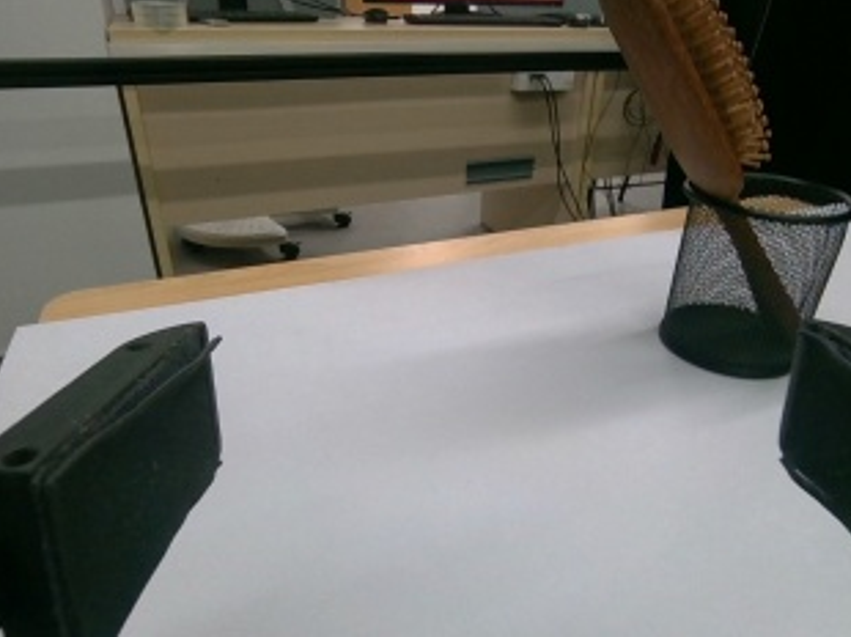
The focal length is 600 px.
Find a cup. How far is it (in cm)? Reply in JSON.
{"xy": [761, 237], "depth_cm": 30.8}
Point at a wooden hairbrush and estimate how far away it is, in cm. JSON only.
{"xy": [673, 37], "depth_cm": 27.0}
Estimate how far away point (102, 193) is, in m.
1.267
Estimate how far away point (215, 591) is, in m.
0.212
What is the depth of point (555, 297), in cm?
43.2
